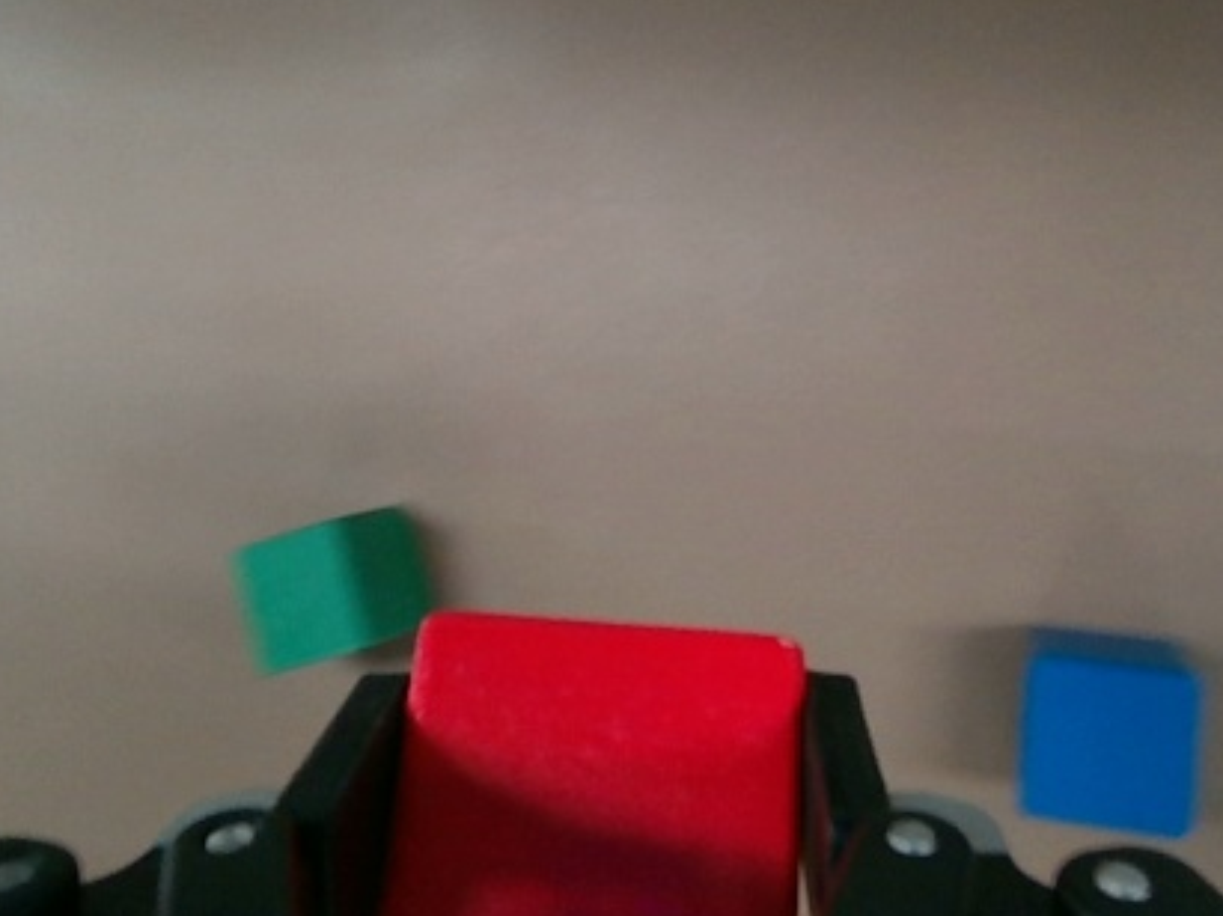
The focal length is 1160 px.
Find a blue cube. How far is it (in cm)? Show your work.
Position in the image: (1114, 727)
Opposite edges: (1018, 727), (1199, 741)
Apparent span = √((1199 - 1018)² + (741 - 727)²) = 182 px
Real span ≈ 5.1 cm
Distance = focal length × real span / apparent span = 1160 × 5.1 / 182 = 32.5 cm
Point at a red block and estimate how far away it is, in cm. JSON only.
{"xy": [599, 795], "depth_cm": 13.5}
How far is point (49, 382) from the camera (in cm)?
53.0
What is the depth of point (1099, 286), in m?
0.399
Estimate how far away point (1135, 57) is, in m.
0.399
